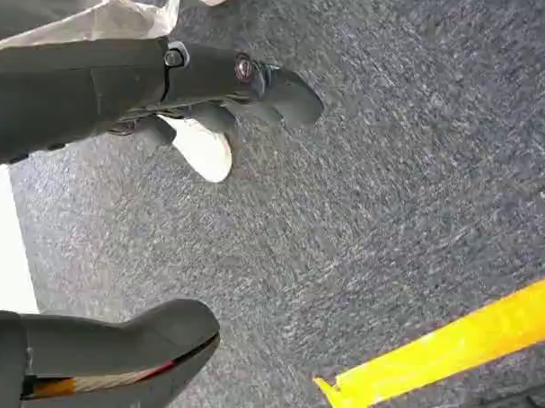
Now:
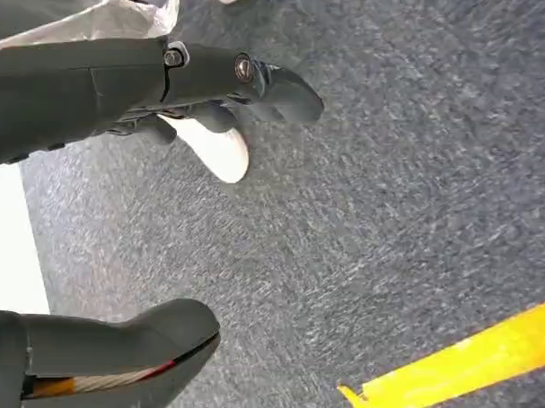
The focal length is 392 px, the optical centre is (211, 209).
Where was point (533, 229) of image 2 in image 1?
[491, 231]
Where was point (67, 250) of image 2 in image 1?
[55, 245]
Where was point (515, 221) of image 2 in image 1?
[476, 224]
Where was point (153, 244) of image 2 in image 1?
[138, 240]
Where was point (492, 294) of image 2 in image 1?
[454, 291]
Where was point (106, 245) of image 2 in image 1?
[93, 240]
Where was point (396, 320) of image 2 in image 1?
[367, 315]
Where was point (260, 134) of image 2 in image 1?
[243, 135]
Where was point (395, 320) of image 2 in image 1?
[366, 315]
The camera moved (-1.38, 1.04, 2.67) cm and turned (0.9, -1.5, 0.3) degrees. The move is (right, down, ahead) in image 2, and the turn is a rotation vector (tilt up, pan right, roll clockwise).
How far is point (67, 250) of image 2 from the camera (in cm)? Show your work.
Same point in image 1: (55, 245)
Lens distortion: small
With the camera's turn undone = (55, 245) rotated by (-0.9, 1.5, -0.3) degrees = (67, 252)
Disparity in y = 252 - 250 = 2 px, too small to triangulate
Depth ≈ 142.9 cm
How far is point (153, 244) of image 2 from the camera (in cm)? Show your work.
Same point in image 1: (138, 240)
Lens distortion: small
With the camera's turn undone = (138, 240) rotated by (-0.9, 1.5, -0.3) degrees = (149, 246)
Disparity in x = 149 - 153 = -4 px, too small to triangulate
Depth ≈ 107.3 cm
